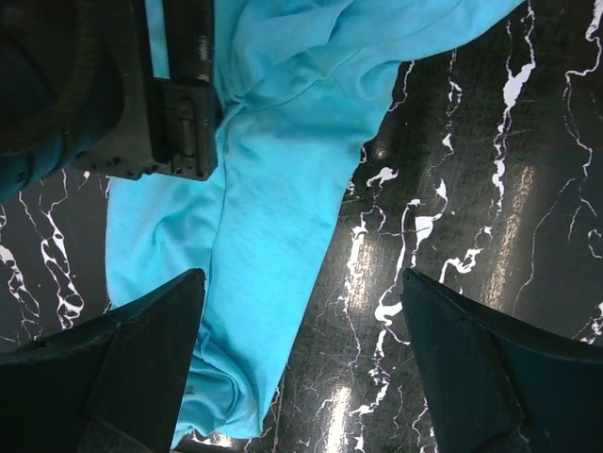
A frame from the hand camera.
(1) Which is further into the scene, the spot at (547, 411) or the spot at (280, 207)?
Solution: The spot at (280, 207)
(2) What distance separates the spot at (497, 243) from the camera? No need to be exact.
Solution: 27 centimeters
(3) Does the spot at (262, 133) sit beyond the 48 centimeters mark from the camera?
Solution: No
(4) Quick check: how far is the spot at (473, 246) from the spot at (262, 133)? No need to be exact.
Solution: 18 centimeters
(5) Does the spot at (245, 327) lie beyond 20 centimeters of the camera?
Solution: Yes
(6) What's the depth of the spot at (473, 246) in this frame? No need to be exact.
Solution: 27 centimeters
